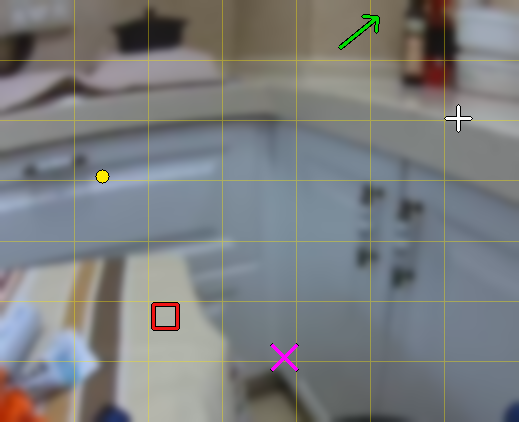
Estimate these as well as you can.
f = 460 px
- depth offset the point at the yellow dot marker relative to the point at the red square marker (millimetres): 381
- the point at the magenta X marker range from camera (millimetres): 1044
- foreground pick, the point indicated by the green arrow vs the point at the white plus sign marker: point at the white plus sign marker
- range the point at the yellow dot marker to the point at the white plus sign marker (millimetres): 614
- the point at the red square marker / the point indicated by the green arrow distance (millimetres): 859
